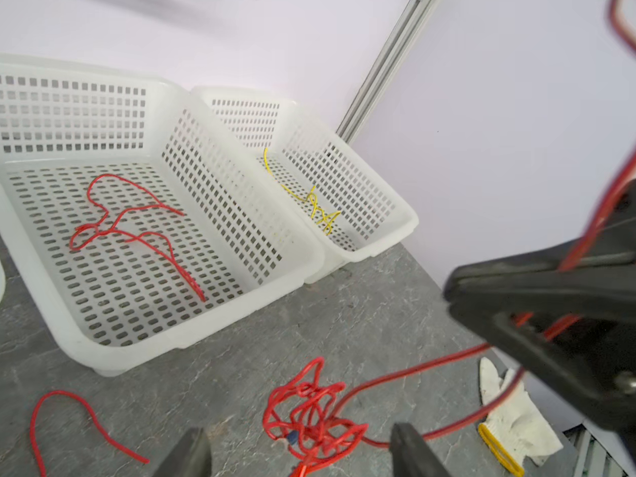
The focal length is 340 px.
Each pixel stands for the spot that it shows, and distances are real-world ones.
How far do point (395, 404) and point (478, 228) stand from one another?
0.410 m

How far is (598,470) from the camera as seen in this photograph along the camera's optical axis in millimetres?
560

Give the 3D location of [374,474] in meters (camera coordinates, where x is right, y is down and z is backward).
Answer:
(0.058, 0.233, -0.356)

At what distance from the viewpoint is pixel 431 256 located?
0.774 metres

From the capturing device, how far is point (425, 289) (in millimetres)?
660

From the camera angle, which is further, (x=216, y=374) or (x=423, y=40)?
(x=423, y=40)

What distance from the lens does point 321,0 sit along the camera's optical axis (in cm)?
59.6

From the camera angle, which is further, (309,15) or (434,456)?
(309,15)

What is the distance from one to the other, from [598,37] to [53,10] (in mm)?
764

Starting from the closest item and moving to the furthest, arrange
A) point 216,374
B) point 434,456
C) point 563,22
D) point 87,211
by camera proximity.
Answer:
point 434,456, point 216,374, point 87,211, point 563,22

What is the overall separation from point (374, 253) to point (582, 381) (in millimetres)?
325

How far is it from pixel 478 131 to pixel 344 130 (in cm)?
30.0

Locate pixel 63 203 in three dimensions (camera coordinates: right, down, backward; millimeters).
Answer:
(-291, -37, -371)

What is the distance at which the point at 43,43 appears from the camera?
0.396m

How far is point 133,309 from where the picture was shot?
0.331 meters

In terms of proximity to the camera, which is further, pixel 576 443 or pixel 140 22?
pixel 576 443

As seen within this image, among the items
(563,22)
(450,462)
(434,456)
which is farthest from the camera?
(563,22)

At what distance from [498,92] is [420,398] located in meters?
0.530

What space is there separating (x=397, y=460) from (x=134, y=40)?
54.9 centimetres

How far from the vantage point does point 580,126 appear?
0.597 m

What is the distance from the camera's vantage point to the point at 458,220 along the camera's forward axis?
0.730m

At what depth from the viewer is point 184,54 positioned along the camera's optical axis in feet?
1.683

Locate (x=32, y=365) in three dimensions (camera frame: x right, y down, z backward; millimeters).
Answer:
(-236, 98, -262)
